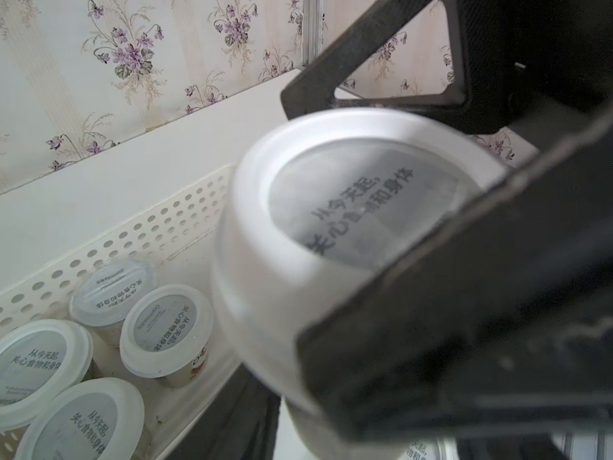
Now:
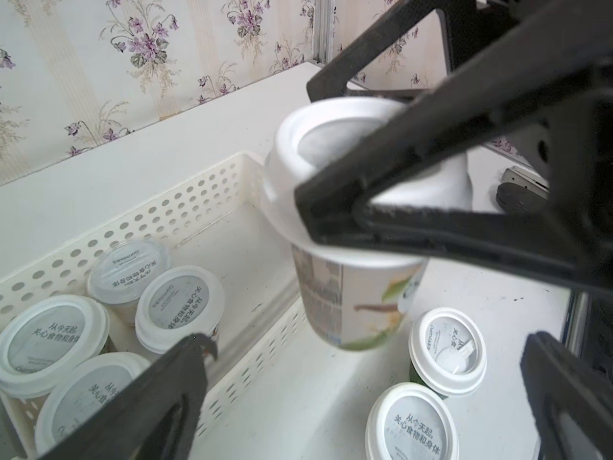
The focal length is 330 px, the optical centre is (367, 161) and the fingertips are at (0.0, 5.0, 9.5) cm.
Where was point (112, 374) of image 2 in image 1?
[96, 401]
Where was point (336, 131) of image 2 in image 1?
[324, 160]
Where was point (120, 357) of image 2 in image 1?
[104, 384]
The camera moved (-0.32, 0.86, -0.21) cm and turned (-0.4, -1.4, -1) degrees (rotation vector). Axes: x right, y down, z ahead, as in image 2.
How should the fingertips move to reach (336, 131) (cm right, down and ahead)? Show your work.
Same point in image 1: (324, 160)
Lens distortion: small, but non-square pixels can throw off triangulation
Estimated depth ≈ 12.0 cm
Right of the camera = (x − centre x) × depth ÷ focal length = (336 − 367) × 12.0 ÷ 330 = -1.1 cm
Down from the camera = (y − centre y) × depth ÷ focal length = (131 − 161) × 12.0 ÷ 330 = -1.1 cm
From the fingertips = (right, down, depth) − fingertips = (-1.1, -1.1, 12.0) − (0.0, 5.0, 9.5) = (-1.1, -6.1, 2.5) cm
Would the fingertips close on that exact spot? no
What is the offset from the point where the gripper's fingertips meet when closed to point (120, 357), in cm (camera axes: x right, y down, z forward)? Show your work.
Same point in image 1: (104, 384)
Lens distortion: small, but non-square pixels can throw off triangulation
Estimated depth ≈ 25.5 cm
Right of the camera ≈ -19.1 cm
Down from the camera ≈ 14.2 cm
From the fingertips = (right, down, depth) − fingertips = (-19.1, 14.2, 25.5) − (0.0, 5.0, 9.5) = (-19.1, 9.2, 16.0) cm
Would the fingertips close on that exact spot? no
